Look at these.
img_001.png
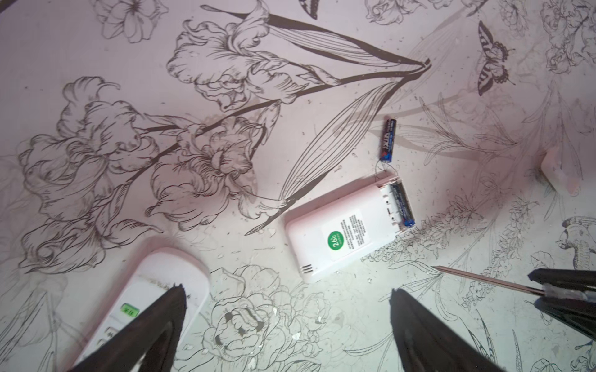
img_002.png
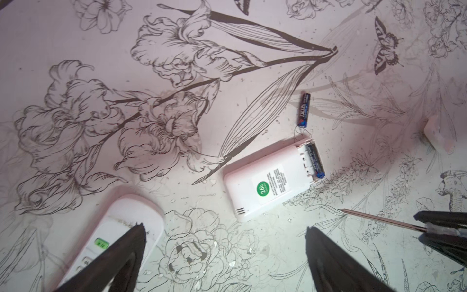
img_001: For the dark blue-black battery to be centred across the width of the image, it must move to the left.
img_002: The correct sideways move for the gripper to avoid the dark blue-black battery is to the left.
